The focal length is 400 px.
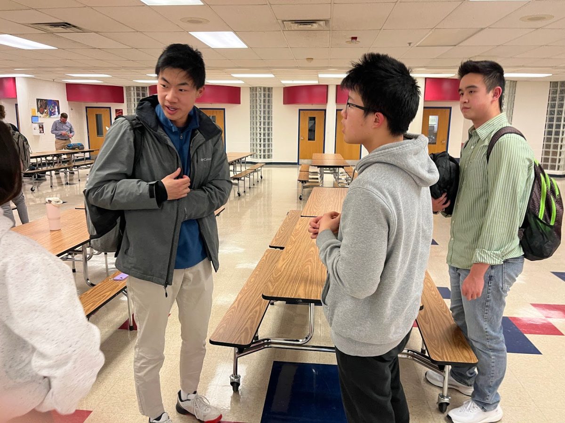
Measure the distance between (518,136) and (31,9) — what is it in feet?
18.5

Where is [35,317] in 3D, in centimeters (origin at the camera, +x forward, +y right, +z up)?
(74, -46, -20)

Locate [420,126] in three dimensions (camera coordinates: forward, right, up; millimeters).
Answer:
(11617, 4009, 2474)

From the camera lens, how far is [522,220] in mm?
1791

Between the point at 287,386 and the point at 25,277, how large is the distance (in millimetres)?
1915

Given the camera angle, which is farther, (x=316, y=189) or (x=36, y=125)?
(x=36, y=125)

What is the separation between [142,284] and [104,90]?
51.3 feet

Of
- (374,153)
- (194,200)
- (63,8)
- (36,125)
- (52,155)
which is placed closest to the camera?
(374,153)

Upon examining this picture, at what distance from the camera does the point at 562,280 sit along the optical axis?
4113mm

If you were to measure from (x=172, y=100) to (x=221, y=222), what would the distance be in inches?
188

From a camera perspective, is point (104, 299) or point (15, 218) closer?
point (104, 299)

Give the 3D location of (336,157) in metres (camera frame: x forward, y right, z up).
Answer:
(9.81, 1.34, 1.34)

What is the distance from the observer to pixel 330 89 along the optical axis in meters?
13.5

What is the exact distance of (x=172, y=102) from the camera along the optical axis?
64.8 inches

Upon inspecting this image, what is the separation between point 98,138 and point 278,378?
16641 mm

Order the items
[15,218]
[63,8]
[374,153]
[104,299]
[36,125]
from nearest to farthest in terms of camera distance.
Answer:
1. [374,153]
2. [104,299]
3. [63,8]
4. [15,218]
5. [36,125]

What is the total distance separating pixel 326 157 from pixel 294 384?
7.59 metres

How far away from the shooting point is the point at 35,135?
1359 cm

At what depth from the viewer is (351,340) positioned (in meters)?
1.29

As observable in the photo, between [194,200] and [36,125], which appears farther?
[36,125]

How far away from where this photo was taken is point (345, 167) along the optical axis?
352 inches

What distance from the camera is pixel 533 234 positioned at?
70.8 inches

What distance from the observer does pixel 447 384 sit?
214 centimetres
